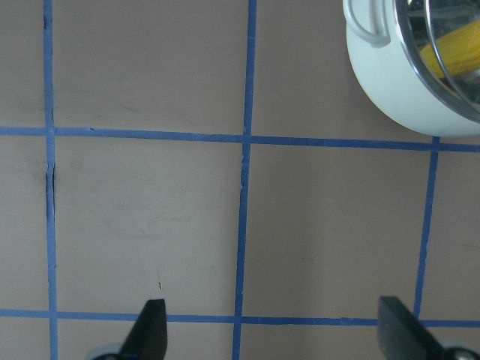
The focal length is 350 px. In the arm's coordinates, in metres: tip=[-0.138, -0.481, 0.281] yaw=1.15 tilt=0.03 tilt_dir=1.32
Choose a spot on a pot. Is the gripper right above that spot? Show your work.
Pot: at (397, 83)
Going straight down, the gripper lands at: (245, 204)
Gap right in the picture ≈ 0.143 m
Gap up in the picture ≈ 0.133 m
Picture right, in the arm's axes = (cos(yaw), sin(yaw)) = (cos(1.15), sin(1.15)) = (0.408, 0.913)
Picture up, in the arm's axes = (-sin(yaw), cos(yaw)) = (-0.913, 0.408)
Move = gap right × picture right + gap up × picture up = 0.143 × (0.408, 0.913) + 0.133 × (-0.913, 0.408) = (-0.063, 0.185) m
New position = tip + move = (-0.138, -0.481) + (-0.063, 0.185) = (-0.201, -0.296) m
Distance to move = √((-0.063)² + 0.185²) = 0.195 m
Lined up (within 0.02 m)? 0.195 ≥ 0.02, so no
